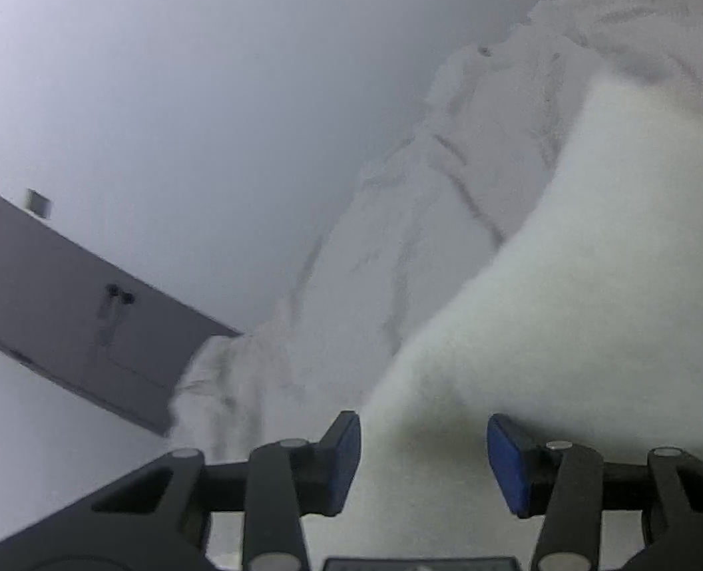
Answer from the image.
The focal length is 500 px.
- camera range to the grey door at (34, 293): 1.73 metres.
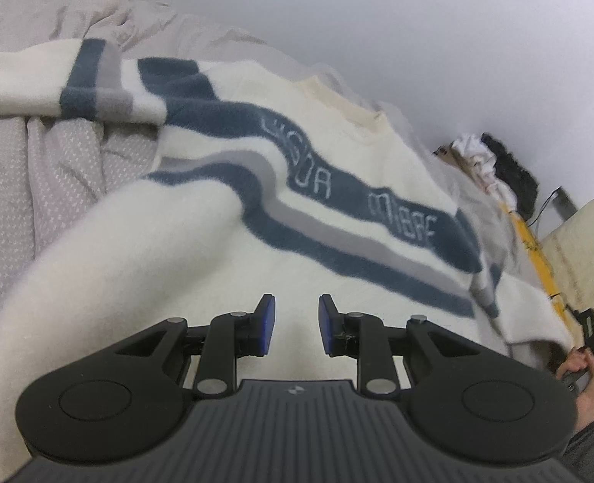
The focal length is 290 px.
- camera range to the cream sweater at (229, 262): 0.21 metres.
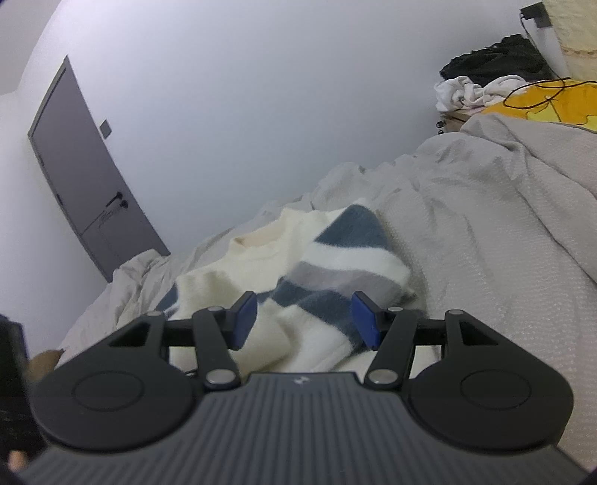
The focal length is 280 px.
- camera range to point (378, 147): 1.02 metres.
